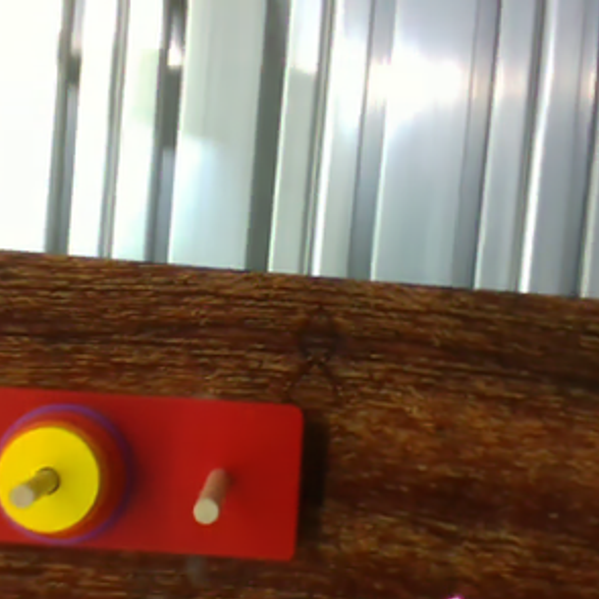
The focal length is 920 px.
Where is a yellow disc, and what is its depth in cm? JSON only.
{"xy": [49, 447], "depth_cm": 31.4}
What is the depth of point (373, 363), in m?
0.347
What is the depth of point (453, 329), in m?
0.345
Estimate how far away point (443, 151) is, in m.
0.347
